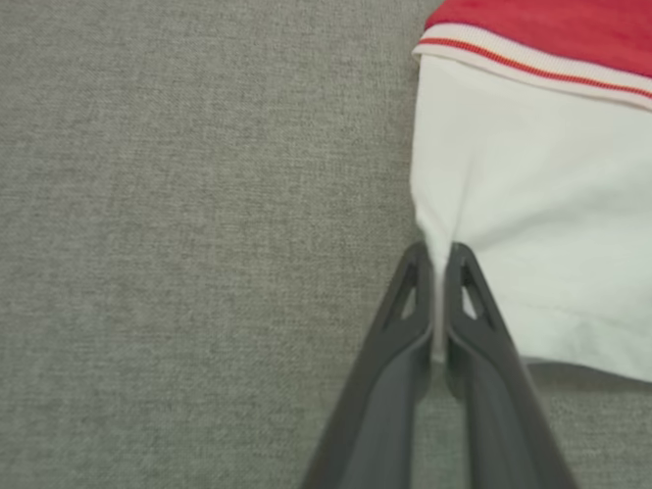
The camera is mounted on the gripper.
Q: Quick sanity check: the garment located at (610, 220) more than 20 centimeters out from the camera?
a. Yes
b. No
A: b. No
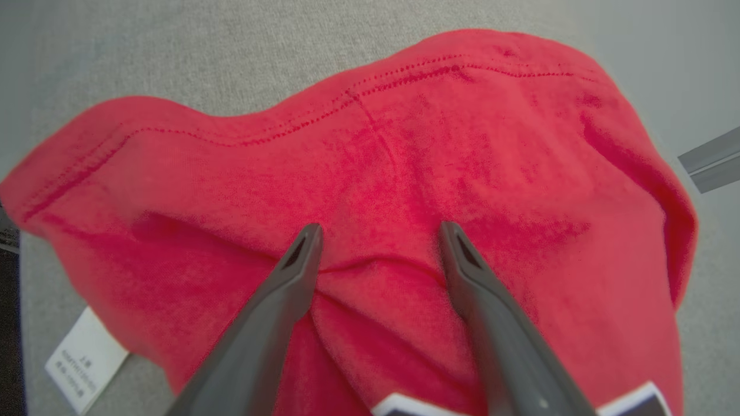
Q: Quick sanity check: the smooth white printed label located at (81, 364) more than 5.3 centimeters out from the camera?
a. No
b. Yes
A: b. Yes
